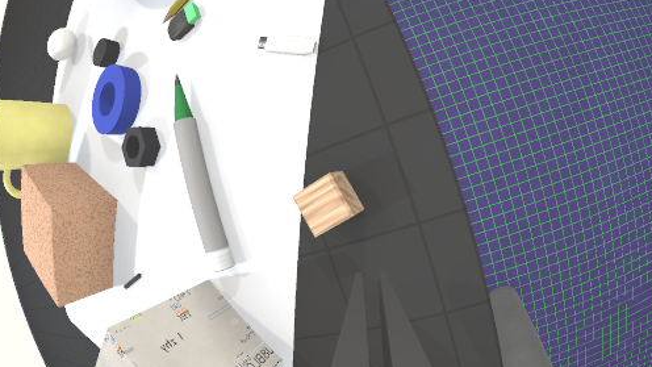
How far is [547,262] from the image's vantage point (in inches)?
25.44

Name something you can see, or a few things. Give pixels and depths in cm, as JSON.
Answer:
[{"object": "nut", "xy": [146, 146], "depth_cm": 21.9}, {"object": "block", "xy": [327, 203], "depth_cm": 15.9}, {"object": "box", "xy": [184, 359], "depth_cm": 15.6}, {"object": "marker", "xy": [200, 184], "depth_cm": 20.1}, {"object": "plug", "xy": [287, 45], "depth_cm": 18.2}]

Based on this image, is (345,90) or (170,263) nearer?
(345,90)

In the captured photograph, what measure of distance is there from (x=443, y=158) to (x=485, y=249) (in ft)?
2.181

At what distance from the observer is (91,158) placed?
0.280 metres

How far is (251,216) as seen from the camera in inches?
8.06

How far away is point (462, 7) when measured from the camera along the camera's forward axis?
677mm

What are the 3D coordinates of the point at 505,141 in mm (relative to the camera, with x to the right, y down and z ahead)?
(432, -104, 672)

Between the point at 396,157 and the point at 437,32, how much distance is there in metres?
0.699

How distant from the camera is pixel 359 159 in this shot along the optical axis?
177 mm

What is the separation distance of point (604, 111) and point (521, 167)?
29.1 cm

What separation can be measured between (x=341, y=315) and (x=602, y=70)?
0.877m

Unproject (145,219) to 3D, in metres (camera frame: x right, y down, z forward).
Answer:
(-0.161, 0.031, 0.248)

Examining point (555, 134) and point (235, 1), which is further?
point (555, 134)

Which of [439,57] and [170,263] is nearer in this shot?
[170,263]

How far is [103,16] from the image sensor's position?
270mm

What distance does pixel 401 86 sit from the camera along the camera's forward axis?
0.165 m

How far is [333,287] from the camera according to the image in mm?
188
